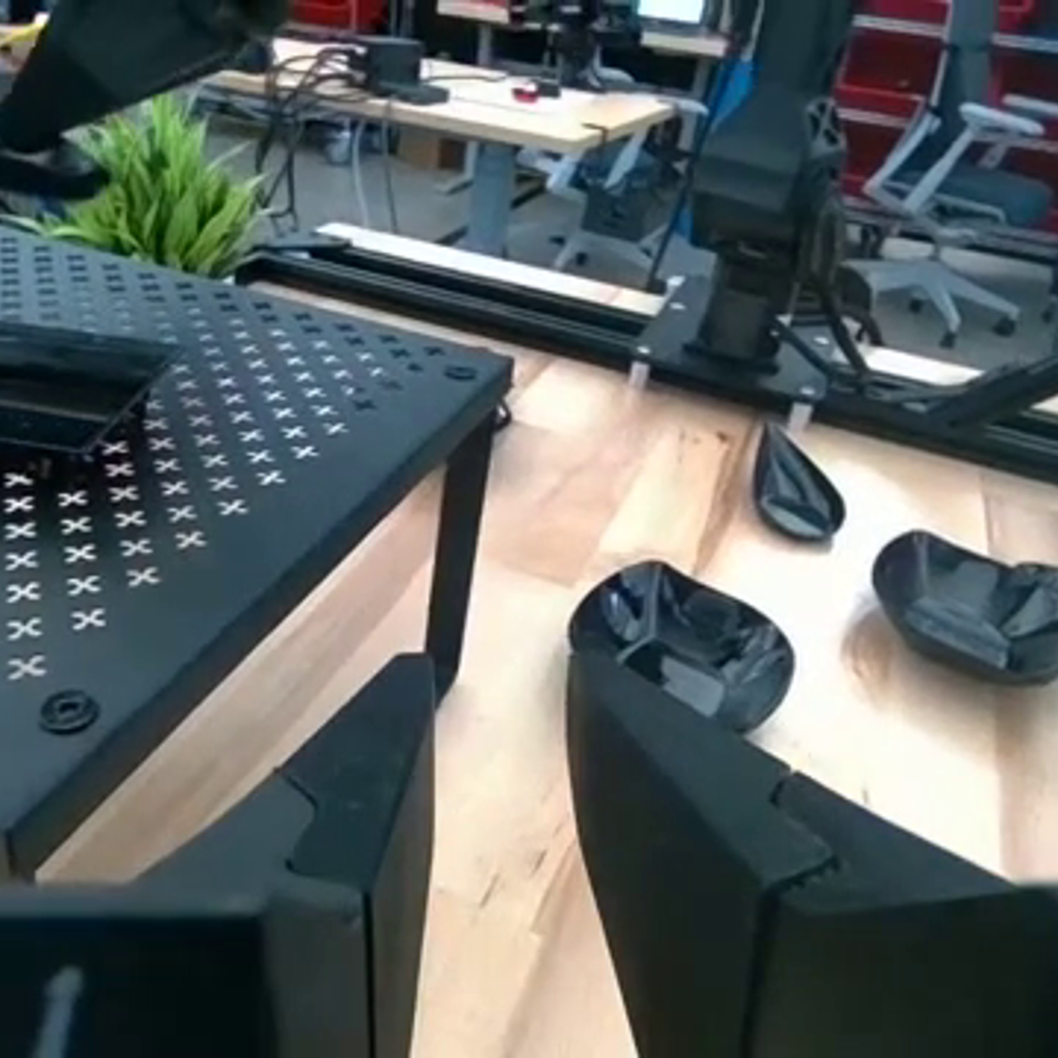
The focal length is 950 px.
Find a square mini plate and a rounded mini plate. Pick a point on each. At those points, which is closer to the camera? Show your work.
Square mini plate: at (10, 392), depth ≈ 24.8 cm
Rounded mini plate: at (689, 636), depth ≈ 38.0 cm
Depths: 24.8 < 38.0
Closer: square mini plate
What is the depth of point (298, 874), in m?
0.060
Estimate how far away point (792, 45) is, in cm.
52.7
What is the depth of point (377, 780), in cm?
7.4
